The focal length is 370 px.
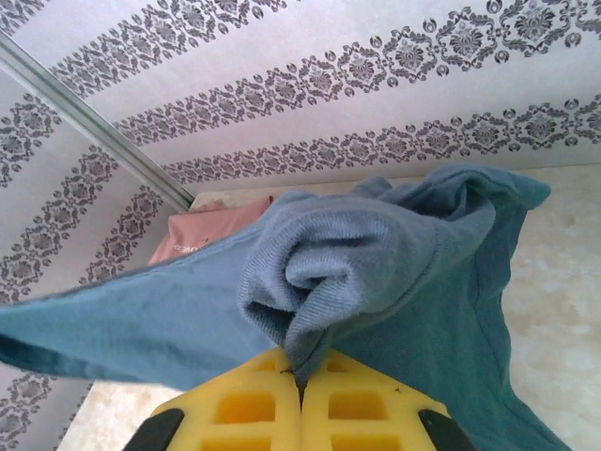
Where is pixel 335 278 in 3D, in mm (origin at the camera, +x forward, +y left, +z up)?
(76, -7, -10)

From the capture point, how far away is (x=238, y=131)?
2.089 ft

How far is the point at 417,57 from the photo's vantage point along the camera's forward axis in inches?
16.19

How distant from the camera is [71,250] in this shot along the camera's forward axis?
0.730 meters

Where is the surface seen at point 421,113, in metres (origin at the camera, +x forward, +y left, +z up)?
(0.475, -0.155, 0.150)

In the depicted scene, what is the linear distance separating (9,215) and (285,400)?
776mm

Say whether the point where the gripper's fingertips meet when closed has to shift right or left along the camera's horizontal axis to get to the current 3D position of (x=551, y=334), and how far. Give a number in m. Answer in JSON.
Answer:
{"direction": "right", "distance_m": 0.256}

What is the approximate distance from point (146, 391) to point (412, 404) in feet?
2.180

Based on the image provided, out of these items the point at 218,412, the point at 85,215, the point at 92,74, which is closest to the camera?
the point at 218,412

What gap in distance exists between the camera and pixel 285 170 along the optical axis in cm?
68.8

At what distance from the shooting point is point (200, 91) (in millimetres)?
581

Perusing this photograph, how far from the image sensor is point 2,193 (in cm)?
63.8

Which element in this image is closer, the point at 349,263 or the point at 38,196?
the point at 349,263

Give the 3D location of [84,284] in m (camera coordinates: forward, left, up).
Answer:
(0.748, 0.443, -0.112)

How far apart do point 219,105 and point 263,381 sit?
1.914 ft

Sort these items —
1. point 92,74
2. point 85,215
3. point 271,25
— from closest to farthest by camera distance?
point 271,25 < point 92,74 < point 85,215

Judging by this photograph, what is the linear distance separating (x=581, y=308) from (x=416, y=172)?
28.3cm

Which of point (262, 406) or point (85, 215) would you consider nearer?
point (262, 406)

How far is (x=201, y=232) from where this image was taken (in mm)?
751

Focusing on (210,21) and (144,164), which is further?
(144,164)

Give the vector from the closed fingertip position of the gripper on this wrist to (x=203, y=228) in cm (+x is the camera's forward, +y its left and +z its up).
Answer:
(66.0, 19.9, 3.7)

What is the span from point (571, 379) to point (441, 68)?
0.344 m

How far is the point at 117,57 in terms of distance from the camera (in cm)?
57.7

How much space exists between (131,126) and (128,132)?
1.36 inches

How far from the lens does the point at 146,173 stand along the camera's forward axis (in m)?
0.836

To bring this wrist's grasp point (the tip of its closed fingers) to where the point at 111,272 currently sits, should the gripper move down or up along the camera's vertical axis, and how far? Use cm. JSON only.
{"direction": "down", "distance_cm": 5.6}

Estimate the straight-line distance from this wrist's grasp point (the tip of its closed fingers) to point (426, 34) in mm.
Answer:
401
